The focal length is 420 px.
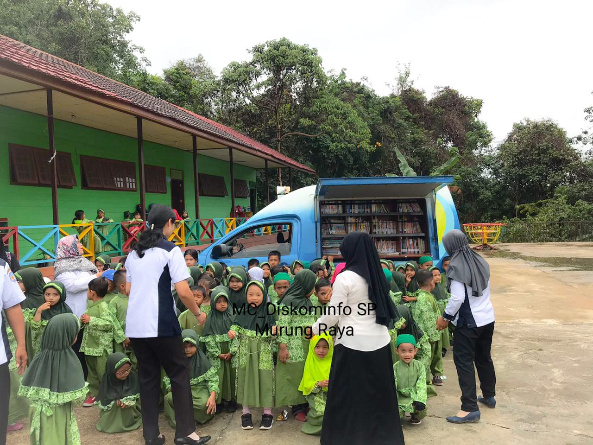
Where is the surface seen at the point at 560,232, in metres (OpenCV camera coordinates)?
(12.76, 0.48, 20.36)

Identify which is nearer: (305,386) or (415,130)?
(305,386)

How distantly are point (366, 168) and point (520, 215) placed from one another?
9.77 meters

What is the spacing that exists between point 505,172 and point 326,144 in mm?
12177

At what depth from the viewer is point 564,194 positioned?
2270 centimetres

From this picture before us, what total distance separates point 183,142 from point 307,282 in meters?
10.9

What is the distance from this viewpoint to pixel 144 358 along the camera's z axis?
2977 mm

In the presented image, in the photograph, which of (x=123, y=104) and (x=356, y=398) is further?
(x=123, y=104)

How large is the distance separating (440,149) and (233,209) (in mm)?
18230

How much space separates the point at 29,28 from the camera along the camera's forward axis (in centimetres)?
1919

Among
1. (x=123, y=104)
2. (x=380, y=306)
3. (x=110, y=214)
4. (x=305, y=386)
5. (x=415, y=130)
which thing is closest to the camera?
(x=380, y=306)

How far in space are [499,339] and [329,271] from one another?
8.12 ft

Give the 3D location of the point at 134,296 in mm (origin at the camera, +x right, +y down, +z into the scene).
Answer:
(-1114, 510, 2895)

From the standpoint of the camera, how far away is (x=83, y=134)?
34.3 ft

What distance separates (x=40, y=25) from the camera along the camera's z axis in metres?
19.6

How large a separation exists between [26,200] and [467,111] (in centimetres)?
2833

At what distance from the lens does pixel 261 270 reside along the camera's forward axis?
5.27 metres

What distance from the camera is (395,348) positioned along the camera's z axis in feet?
11.8

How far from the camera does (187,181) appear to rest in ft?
49.6

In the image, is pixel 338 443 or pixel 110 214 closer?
pixel 338 443

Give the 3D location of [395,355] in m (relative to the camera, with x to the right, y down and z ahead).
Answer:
(0.93, 1.25, 3.95)

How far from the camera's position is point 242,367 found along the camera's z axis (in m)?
3.57

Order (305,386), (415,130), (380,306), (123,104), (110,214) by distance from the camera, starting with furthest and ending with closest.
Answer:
(415,130) → (110,214) → (123,104) → (305,386) → (380,306)
